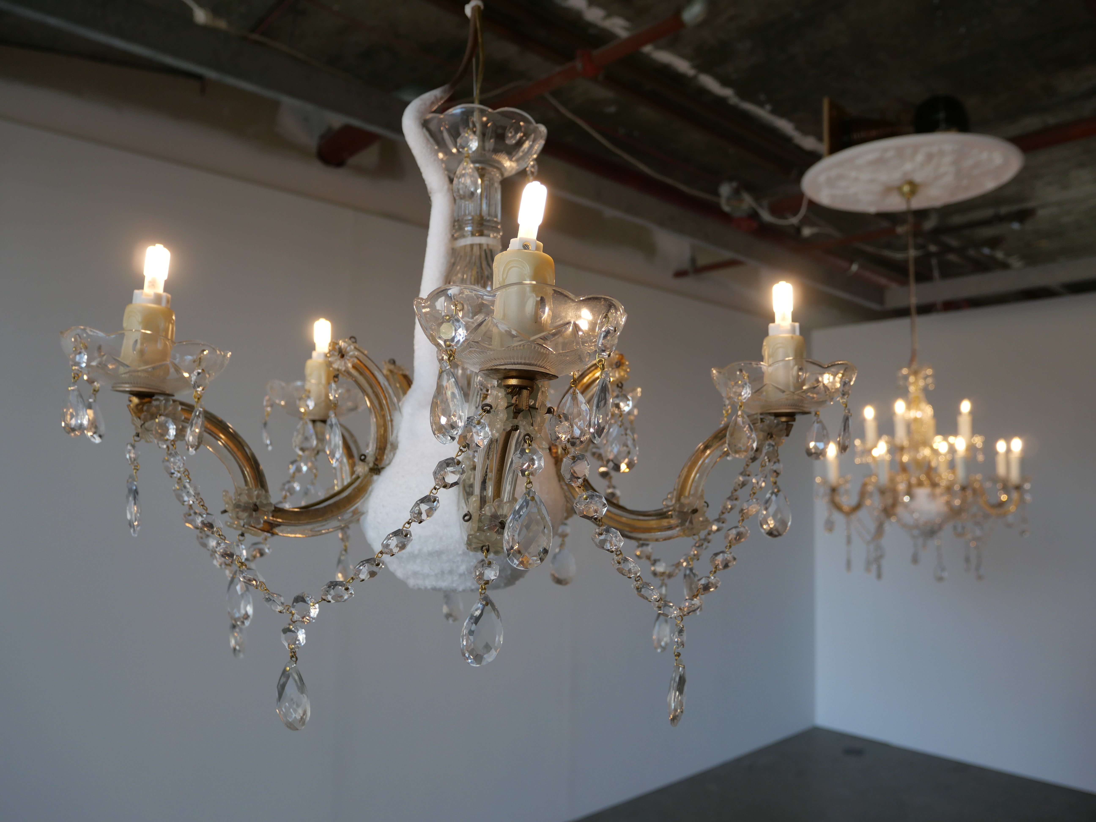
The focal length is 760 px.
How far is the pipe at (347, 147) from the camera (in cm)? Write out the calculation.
Edges: (321, 161), (365, 129)
Actual span ≈ 18.0 cm
Span in the image = √((365 - 321)² + (161 - 129)²) = 54 px
Depth = focal length · actual span / span in the image = 760 · 18.0 / 54 = 253.3 cm
